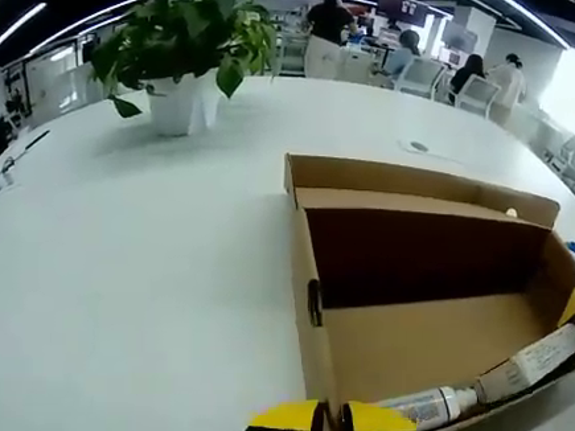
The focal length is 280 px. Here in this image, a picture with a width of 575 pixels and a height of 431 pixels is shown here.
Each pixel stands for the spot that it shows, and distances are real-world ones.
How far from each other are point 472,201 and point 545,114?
4770 mm

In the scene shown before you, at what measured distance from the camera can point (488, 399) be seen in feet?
0.428

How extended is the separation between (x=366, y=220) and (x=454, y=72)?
3.554m

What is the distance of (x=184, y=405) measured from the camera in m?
0.161

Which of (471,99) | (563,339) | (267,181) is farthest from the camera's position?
(471,99)

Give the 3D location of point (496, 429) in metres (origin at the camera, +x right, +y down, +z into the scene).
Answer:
(0.171, 0.171, 0.130)

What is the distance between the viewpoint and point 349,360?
0.619ft

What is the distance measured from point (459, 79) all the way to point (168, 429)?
332.7 cm

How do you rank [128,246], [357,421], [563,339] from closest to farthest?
[357,421] → [563,339] → [128,246]

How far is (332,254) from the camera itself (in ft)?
0.701

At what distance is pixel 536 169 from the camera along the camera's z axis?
24.65 inches

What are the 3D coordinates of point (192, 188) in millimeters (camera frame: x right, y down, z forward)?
(-131, -41, 368)

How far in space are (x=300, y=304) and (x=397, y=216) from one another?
98 millimetres

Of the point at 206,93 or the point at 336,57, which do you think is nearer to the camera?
the point at 206,93

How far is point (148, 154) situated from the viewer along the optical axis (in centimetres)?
45.8

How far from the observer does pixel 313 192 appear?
1.077 ft

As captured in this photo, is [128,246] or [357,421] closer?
[357,421]

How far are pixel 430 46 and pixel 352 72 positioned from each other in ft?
4.059

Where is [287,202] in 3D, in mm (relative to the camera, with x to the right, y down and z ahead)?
(0, -16, 347)

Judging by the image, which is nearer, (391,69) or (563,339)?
(563,339)

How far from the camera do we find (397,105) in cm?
79.7

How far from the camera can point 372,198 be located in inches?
12.80

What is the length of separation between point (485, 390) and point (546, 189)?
0.722 meters
